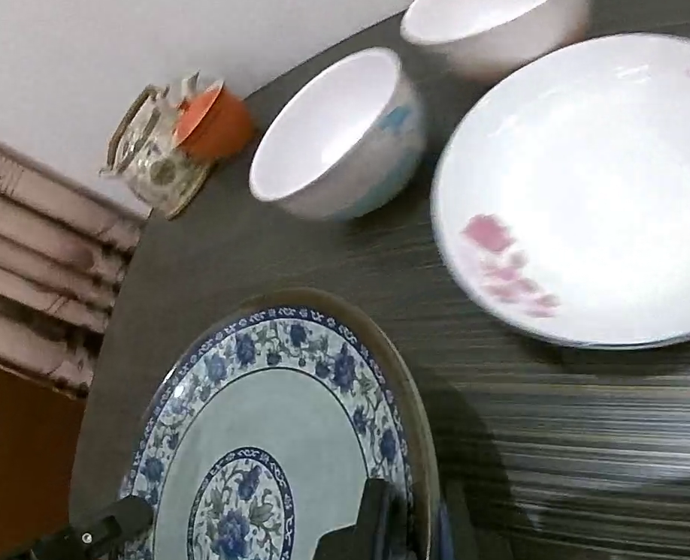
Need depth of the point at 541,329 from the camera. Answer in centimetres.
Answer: 14.4
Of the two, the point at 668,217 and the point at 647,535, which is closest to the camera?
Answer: point at 647,535
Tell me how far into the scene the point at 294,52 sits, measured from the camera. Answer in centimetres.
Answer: 52.0
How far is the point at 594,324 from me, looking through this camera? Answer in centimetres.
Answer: 14.0
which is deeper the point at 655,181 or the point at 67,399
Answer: point at 67,399
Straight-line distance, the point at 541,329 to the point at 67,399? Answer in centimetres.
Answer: 98.3
